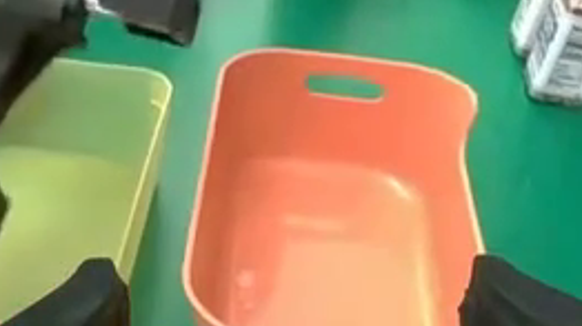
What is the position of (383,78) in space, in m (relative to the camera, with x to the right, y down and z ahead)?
(0.053, -0.049, 0.429)

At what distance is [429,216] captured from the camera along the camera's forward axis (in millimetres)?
432

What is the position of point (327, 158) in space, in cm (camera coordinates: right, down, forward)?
(2.2, -0.3, 45.9)

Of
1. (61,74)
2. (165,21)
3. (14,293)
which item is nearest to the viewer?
(165,21)

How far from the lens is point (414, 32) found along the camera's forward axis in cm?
61.7

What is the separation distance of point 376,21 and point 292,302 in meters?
0.320

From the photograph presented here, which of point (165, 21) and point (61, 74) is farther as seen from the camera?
point (61, 74)

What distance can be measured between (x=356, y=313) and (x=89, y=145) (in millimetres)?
191

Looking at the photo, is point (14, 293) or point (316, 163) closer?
point (14, 293)

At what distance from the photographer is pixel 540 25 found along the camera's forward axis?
22.29 inches

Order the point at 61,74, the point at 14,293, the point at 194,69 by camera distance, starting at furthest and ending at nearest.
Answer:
the point at 194,69, the point at 61,74, the point at 14,293

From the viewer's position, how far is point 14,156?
1.431 ft

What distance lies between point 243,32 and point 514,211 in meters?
0.254

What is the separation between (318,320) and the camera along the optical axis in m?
0.377

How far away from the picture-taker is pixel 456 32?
0.626 metres

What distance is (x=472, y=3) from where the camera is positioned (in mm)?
672

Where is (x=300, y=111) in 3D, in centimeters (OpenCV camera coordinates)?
(0.5, -3.1, 44.2)

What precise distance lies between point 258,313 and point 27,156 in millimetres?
181

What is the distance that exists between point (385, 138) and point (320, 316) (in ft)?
0.411

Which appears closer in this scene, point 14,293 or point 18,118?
point 14,293

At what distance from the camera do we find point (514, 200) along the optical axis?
1.550 ft

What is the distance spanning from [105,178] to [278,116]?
0.369 ft

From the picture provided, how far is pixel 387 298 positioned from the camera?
1.292ft
